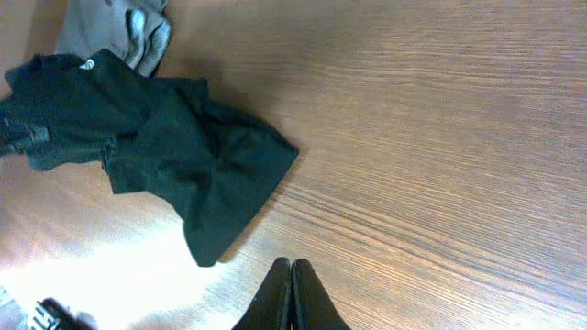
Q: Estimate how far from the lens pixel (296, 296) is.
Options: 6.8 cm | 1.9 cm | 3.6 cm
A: 6.8 cm
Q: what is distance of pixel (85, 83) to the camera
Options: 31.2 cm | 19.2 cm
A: 31.2 cm
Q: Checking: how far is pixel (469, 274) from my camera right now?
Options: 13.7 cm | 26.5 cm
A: 26.5 cm
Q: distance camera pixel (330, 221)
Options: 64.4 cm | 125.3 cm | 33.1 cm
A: 33.1 cm
